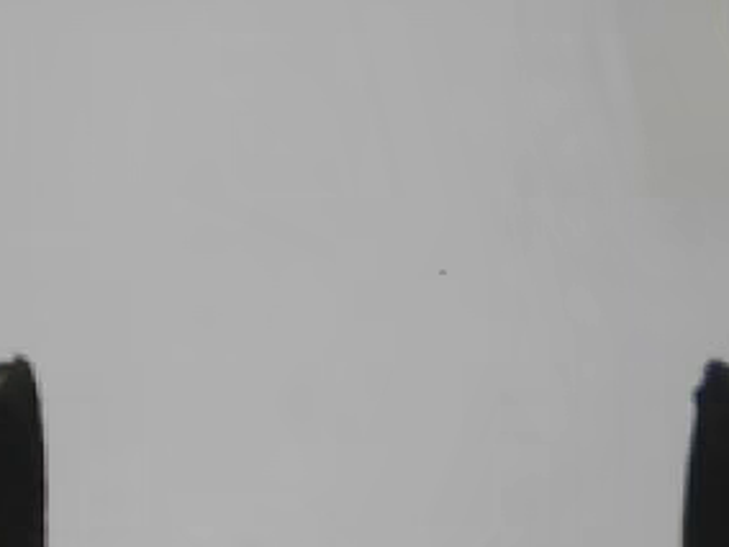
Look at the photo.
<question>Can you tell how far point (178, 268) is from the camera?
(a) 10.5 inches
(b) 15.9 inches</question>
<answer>(b)</answer>
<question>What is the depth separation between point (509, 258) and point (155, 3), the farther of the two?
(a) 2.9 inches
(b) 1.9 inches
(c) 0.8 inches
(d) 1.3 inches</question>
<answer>(a)</answer>
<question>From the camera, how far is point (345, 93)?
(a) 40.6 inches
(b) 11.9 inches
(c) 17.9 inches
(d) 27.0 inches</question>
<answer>(c)</answer>
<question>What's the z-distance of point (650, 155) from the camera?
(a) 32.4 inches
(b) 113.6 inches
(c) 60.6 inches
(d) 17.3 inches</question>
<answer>(d)</answer>
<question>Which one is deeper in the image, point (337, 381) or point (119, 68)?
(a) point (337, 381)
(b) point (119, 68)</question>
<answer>(b)</answer>
